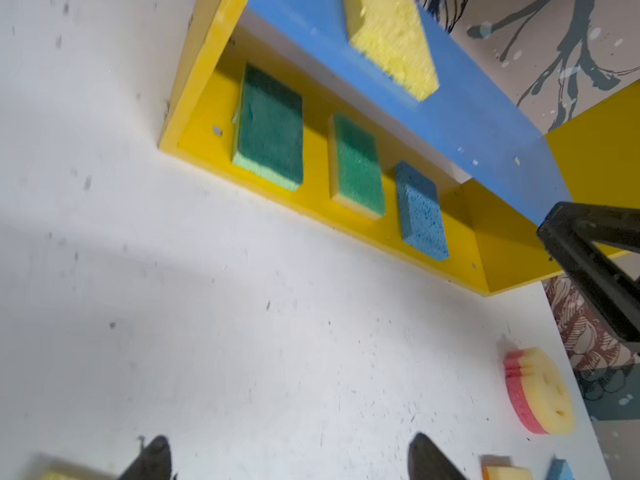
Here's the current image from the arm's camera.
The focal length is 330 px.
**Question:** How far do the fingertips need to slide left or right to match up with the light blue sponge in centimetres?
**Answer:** 18.0 to the right

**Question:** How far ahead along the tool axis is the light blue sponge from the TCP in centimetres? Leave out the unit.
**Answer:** 35.7

